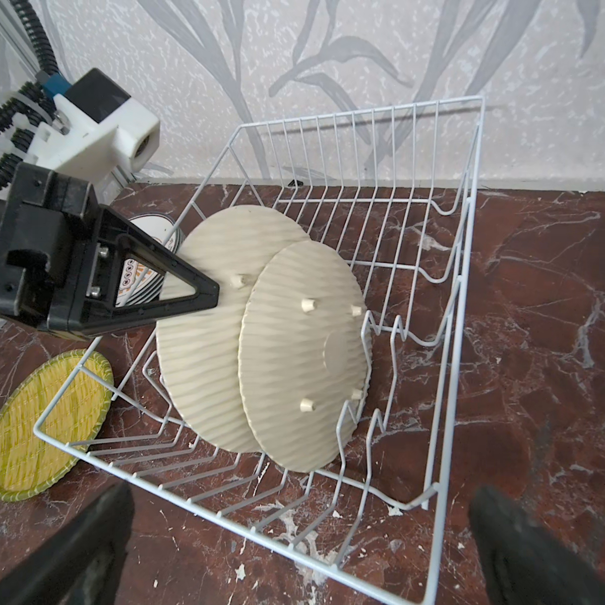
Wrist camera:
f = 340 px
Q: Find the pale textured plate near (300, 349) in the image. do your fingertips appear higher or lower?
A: lower
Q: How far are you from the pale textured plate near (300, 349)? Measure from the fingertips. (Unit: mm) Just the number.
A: 162
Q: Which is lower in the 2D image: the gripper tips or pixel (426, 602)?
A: pixel (426, 602)
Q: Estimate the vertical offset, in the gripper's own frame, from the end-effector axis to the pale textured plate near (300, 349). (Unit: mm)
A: down 54
